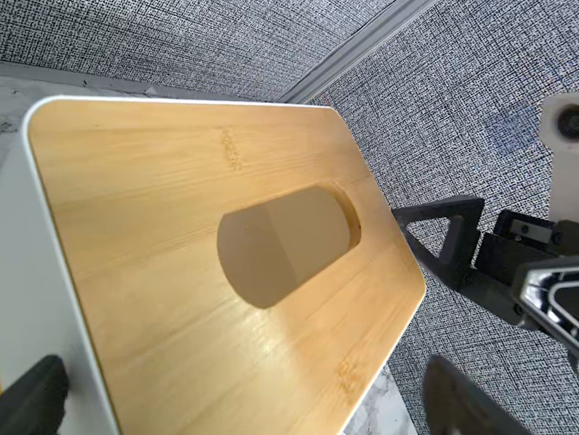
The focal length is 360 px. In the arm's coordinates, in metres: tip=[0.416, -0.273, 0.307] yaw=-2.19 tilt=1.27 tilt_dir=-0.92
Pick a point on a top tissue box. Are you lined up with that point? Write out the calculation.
Top tissue box: pixel (184, 257)
Going straight down, the gripper lands at: (224, 376)
Gap right in the image ≈ -0.015 m
Gap up in the image ≈ 0.028 m
Image right, in the arm's axes = (cos(yaw), sin(yaw)) = (cos(-2.19), sin(-2.19)) = (-0.580, -0.814)
Image up, in the arm's axes = (-sin(yaw), cos(yaw)) = (0.814, -0.580)
Move = gap right × image right + gap up × image up = -0.015 × (-0.580, -0.814) + 0.028 × (0.814, -0.580) = (0.031, -0.004) m
New position = tip + move = (0.416, -0.273) + (0.031, -0.004) = (0.447, -0.277) m
Length of the move = √(0.031² + (-0.004)²) = 0.031 m
Lined up (within 0.02 m)? 0.031 ≥ 0.02, so no
